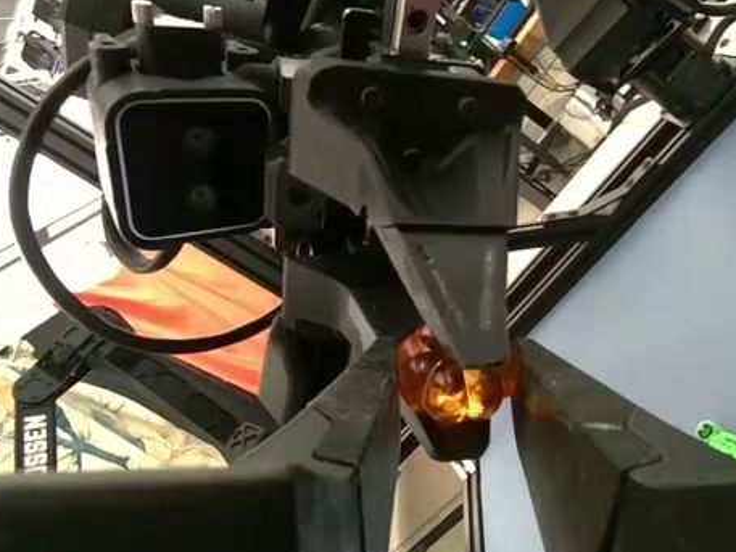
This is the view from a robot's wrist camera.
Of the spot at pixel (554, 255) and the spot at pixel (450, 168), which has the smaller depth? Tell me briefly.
The spot at pixel (450, 168).
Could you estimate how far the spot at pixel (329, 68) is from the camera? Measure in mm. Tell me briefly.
125 millimeters or so.
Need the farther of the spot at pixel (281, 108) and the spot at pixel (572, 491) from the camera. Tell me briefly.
The spot at pixel (281, 108).
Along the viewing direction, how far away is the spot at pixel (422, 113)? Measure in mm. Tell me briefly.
That's 128 millimeters.
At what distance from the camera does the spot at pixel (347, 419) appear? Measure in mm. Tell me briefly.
Estimated at 68 millimeters.
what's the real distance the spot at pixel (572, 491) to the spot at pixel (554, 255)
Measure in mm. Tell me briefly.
approx 487 millimeters
